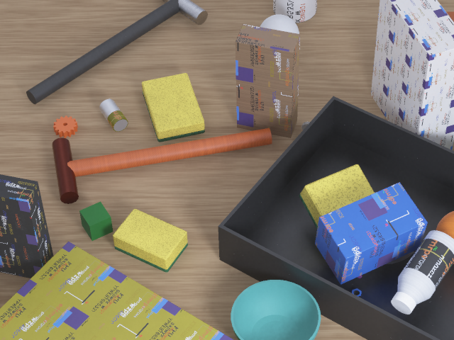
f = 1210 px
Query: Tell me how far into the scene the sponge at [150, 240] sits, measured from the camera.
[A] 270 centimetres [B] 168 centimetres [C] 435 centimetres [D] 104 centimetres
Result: B
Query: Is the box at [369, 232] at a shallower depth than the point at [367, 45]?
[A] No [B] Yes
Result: B
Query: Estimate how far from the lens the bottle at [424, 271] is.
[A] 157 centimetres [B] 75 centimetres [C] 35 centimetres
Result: A
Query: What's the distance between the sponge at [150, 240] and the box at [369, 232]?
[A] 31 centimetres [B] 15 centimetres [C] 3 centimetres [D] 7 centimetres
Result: A
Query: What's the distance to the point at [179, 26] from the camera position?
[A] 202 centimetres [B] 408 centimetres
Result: A
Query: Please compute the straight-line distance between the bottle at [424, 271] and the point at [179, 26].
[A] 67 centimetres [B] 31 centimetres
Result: A
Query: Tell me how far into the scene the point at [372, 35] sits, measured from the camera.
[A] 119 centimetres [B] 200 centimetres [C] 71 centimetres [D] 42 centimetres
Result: B
